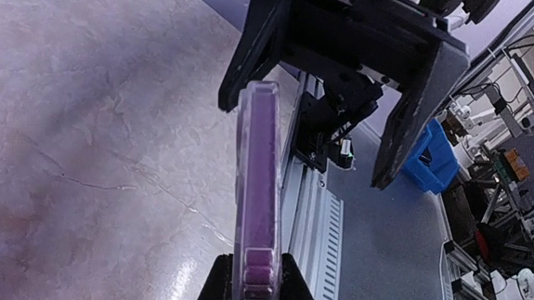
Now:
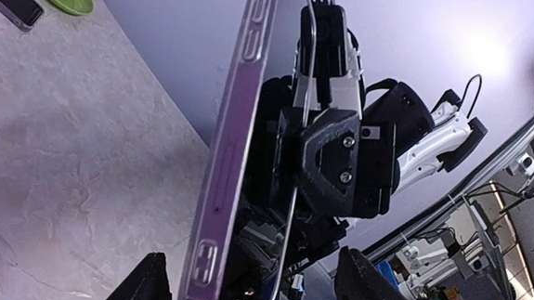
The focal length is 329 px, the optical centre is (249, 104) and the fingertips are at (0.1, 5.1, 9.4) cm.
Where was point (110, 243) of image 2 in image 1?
[148, 136]
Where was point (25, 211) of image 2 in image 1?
[64, 127]
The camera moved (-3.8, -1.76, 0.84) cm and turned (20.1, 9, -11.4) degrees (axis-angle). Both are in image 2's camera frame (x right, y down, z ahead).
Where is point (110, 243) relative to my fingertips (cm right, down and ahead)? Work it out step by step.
In image 1: (148, 136)
Lens distortion: too large to triangulate
Depth ≈ 27.9 cm
Right of the camera ≈ -13.4 cm
Down from the camera ≈ 13.5 cm
From the fingertips = (right, down, depth) − fingertips = (-13.4, 13.5, 27.9) − (0.1, 5.1, 9.4) = (-13.5, 8.4, 18.5) cm
Between the fingers? no
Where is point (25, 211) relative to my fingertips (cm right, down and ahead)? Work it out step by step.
In image 1: (64, 127)
Lens distortion: too large to triangulate
Depth ≈ 21.8 cm
Right of the camera ≈ -18.5 cm
Down from the camera ≈ 8.8 cm
From the fingertips = (right, down, depth) − fingertips = (-18.5, 8.8, 21.8) − (0.1, 5.1, 9.4) = (-18.6, 3.7, 12.4) cm
Between the fingers? no
